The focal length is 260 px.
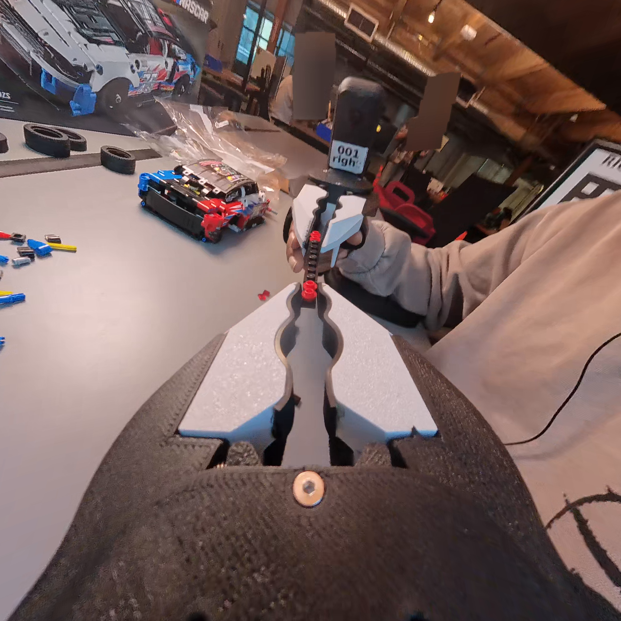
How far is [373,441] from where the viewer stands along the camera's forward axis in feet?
0.213

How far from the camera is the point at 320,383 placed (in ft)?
0.866

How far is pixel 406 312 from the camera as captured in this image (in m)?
0.442

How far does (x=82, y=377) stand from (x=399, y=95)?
664.5 cm

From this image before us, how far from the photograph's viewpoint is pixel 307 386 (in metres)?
0.254

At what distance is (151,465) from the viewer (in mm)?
57

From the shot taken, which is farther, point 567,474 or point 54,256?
point 54,256

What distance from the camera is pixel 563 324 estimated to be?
25.1 cm

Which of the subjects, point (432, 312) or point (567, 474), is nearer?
point (567, 474)

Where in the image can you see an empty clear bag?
[215, 134]

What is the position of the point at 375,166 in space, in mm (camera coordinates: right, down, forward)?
(1016, -2274, 4103)

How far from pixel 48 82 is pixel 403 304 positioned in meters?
0.631

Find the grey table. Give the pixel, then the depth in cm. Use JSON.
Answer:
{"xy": [117, 336], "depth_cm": 20.6}

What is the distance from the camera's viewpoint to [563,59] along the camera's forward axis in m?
2.842

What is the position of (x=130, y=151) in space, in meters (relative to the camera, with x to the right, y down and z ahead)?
(-0.324, -0.287, 0.470)

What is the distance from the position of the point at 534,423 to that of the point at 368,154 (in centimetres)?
30.2

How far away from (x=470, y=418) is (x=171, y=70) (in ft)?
2.429

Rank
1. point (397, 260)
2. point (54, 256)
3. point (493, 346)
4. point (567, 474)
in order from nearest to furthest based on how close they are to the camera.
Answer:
point (567, 474), point (54, 256), point (493, 346), point (397, 260)

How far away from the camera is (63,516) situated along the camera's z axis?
12.7 cm
